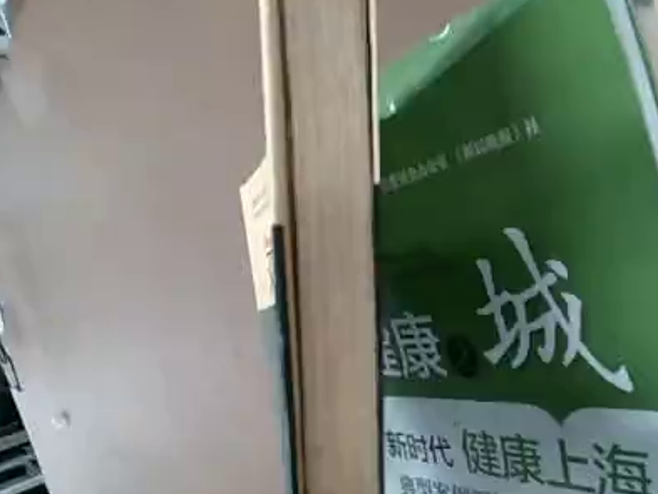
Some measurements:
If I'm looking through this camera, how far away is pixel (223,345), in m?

0.493m

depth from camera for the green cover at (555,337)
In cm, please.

17.6cm

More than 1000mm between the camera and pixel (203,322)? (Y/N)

N

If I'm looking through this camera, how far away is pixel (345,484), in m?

0.096m

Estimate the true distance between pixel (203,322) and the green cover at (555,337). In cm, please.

37.5cm

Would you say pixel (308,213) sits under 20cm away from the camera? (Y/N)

Y

